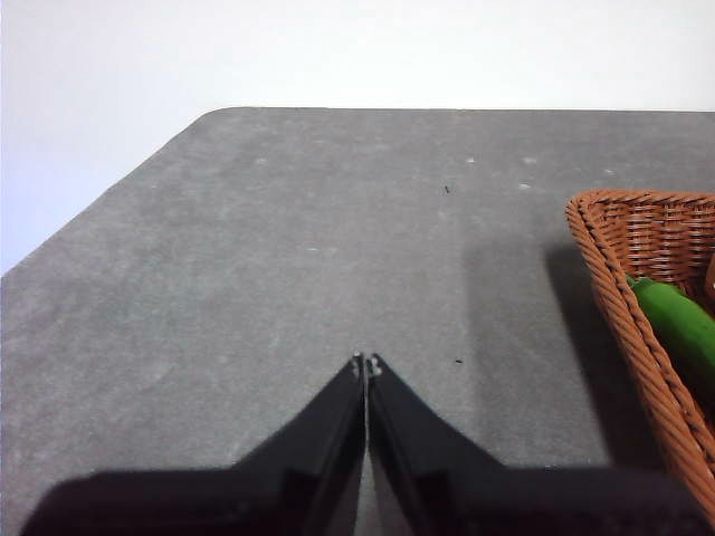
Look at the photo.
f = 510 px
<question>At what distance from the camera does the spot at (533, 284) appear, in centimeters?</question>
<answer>Around 36.7 centimeters.</answer>
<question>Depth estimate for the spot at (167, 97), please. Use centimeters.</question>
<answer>Somewhere near 74.1 centimeters.</answer>
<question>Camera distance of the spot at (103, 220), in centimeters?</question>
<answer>Its depth is about 45.6 centimeters.</answer>
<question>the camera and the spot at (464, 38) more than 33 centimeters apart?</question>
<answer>Yes.</answer>
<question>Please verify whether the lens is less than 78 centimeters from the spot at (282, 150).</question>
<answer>Yes.</answer>
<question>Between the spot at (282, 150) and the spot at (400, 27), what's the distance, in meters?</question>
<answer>Somewhere around 0.239 meters.</answer>
